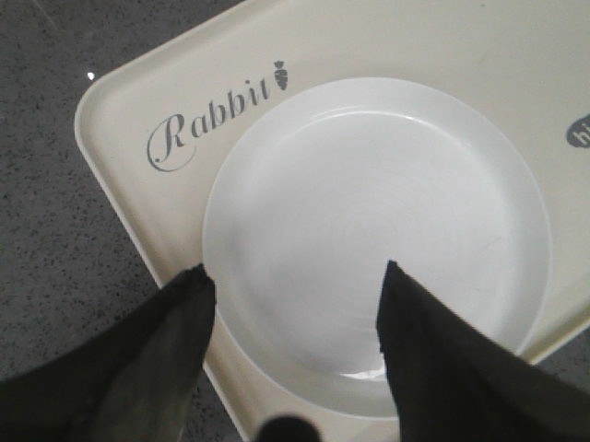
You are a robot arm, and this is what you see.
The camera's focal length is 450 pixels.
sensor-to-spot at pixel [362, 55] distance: 28.6 centimeters
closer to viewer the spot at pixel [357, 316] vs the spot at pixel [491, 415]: the spot at pixel [491, 415]
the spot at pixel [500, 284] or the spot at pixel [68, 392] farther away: the spot at pixel [500, 284]
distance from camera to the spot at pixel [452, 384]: 7.9 centimeters
